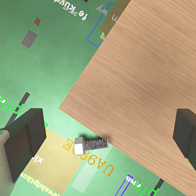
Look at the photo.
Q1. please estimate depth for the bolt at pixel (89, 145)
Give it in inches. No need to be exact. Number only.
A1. 7

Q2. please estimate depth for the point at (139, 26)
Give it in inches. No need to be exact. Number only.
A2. 8

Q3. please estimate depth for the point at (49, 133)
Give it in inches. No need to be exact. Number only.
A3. 8

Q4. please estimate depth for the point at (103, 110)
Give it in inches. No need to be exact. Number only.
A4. 8

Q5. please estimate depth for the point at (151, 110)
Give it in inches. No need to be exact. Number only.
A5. 8

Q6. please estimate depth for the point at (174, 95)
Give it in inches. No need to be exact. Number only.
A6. 8

